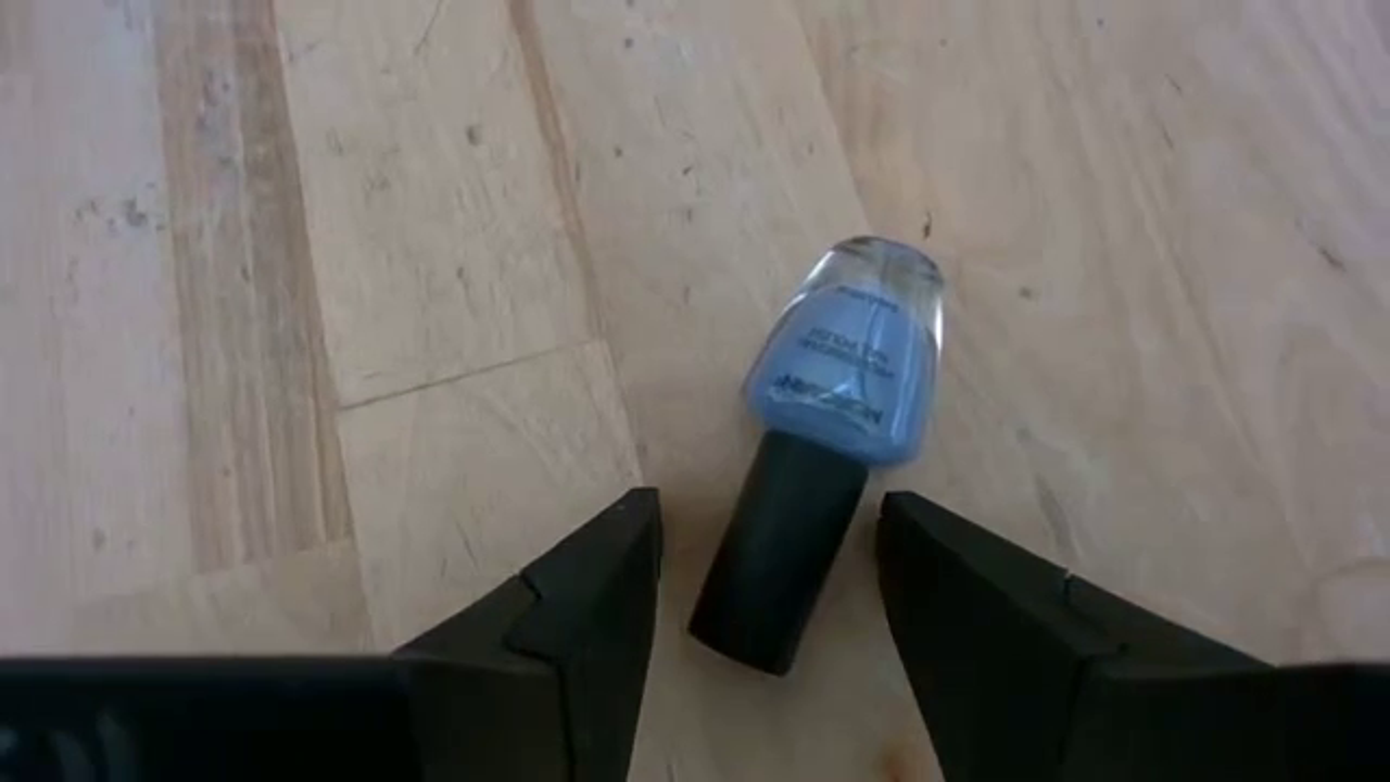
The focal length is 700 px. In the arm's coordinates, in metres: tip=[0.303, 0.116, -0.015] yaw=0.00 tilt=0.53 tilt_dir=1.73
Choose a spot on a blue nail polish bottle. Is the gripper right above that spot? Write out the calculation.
Blue nail polish bottle: pixel (841, 379)
Where the gripper would land: (766, 514)
Error right in the image ≈ 0.009 m
Error up in the image ≈ 0.017 m
Image right, in the arm's axes = (cos(yaw), sin(yaw)) = (cos(0.00), sin(0.00)) = (1.000, 0.000)
Image up, in the arm's axes = (-sin(yaw), cos(yaw)) = (0.000, 1.000)
Move = error right * image right + error up * image up = 0.009 * (1.000, 0.000) + 0.017 * (0.000, 1.000) = (0.009, 0.017) m
Goal = tip + move = (0.303, 0.116) + (0.009, 0.017) = (0.312, 0.133) m
Length of the move = sqrt(0.009^2 + 0.017^2) = 0.019 m
Lined up (within 0.02 m)? 0.019 < 0.02, so yes
